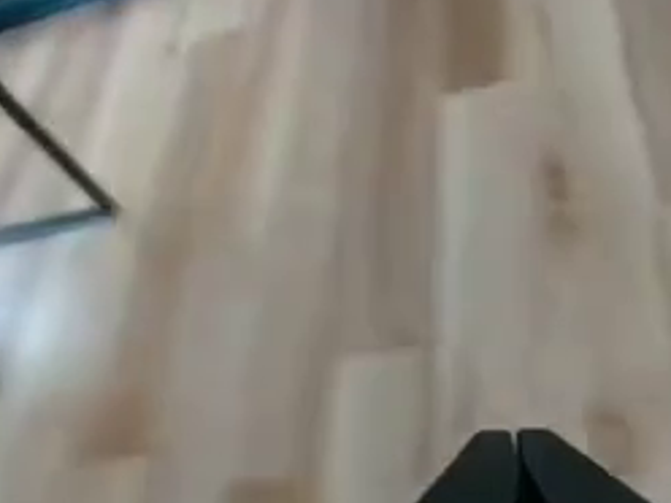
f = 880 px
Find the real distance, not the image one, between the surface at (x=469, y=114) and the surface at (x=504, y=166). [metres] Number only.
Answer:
0.042
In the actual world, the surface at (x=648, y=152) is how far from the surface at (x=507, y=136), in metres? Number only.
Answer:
0.067
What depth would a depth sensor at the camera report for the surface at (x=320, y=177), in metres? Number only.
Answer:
0.434
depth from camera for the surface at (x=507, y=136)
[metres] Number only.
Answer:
0.397
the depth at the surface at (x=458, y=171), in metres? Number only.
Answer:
0.396
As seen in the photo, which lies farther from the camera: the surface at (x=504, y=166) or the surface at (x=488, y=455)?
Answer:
surface at (x=504, y=166)
